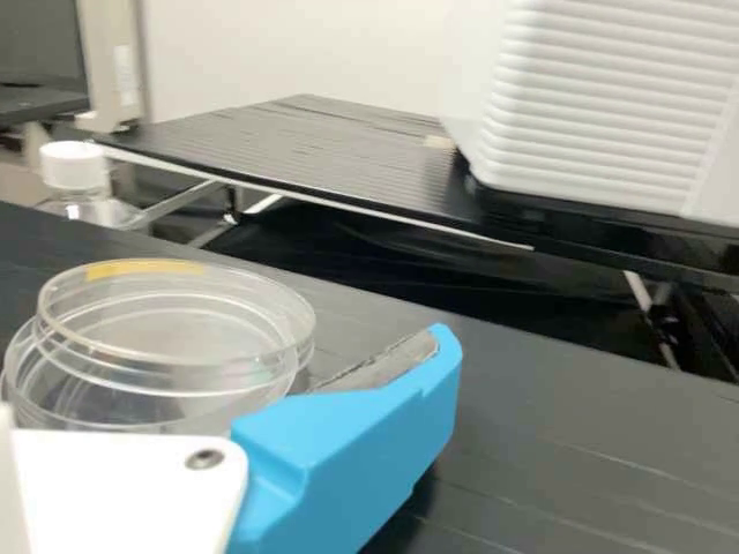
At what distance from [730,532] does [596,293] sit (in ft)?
1.830

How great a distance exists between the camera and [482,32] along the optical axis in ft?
1.277

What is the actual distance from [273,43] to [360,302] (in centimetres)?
89.0

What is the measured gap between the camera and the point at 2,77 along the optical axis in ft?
1.709

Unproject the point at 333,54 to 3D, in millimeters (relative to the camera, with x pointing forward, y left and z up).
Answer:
(978, 67, 414)

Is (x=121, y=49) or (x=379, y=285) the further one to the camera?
(x=379, y=285)

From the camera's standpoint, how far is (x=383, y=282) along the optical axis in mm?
661

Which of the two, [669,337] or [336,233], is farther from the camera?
[336,233]

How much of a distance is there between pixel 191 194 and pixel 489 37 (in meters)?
0.388

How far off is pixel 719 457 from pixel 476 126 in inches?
10.05

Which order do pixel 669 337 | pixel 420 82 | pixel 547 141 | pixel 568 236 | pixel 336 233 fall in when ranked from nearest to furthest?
1. pixel 547 141
2. pixel 568 236
3. pixel 669 337
4. pixel 336 233
5. pixel 420 82

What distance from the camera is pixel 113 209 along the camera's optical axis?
0.416 metres

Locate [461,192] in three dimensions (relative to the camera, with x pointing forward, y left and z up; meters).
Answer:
(0.482, -0.085, 0.077)

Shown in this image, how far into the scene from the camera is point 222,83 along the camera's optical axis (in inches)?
41.59

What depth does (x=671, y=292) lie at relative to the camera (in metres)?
0.585

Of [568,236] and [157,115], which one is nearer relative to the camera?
[568,236]

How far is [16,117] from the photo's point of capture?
1.403 ft

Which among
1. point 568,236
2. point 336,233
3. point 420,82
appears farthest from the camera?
point 420,82

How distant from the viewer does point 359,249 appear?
0.717 m

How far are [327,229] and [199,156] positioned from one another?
0.299m

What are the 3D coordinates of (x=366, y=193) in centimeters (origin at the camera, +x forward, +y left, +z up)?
(44.3, 0.2, 7.0)

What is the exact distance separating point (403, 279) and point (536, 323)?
0.170 meters

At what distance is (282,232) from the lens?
725mm
